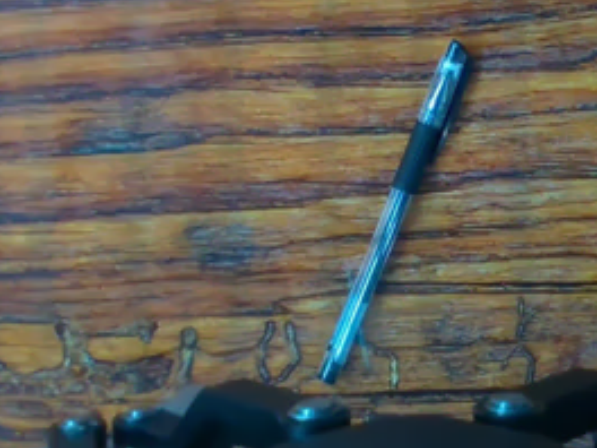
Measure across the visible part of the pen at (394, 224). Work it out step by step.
True span ≈ 14.7 cm
Opposite edges: (334, 380), (463, 47)
Span in pixels = √((463 - 334)² + (380 - 47)²) = 357 px
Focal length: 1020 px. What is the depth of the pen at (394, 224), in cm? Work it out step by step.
Distance = focal length · true span / span in pixels = 1020 · 14.7 / 357 = 42.0 cm
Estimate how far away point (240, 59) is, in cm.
42.2
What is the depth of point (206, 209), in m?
0.42
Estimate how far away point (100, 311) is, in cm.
42.1
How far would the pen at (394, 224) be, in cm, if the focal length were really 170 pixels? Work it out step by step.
Distance = focal length · true span / span in pixels = 170 · 14.7 / 357 = 7.0 cm
